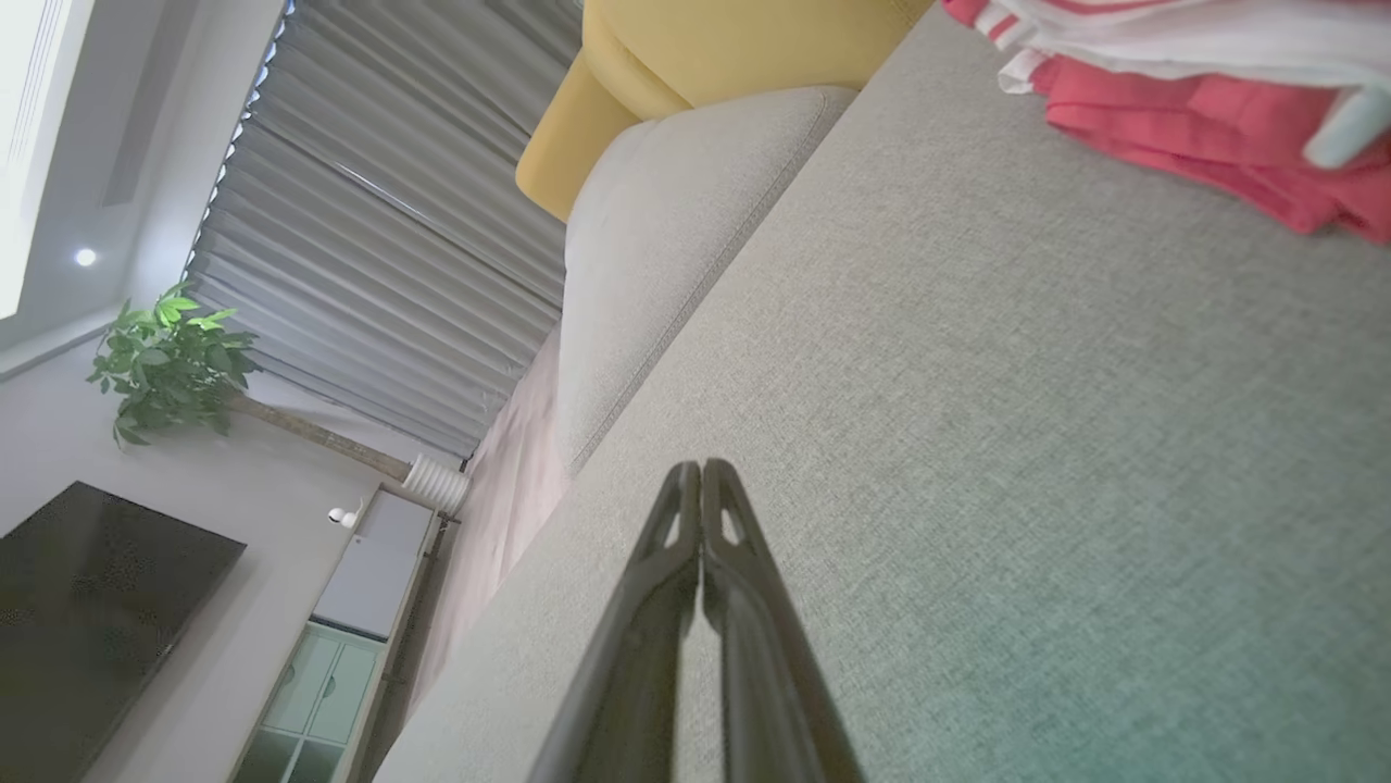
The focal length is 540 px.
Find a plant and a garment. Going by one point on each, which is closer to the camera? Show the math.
Plant: at (163, 363), depth ≈ 252.7 cm
Garment: at (1195, 97), depth ≈ 12.1 cm
Comparison: 12.1 < 252.7
Closer: garment
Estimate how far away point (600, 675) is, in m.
0.062
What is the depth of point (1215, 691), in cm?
9.7
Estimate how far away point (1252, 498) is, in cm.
10.4
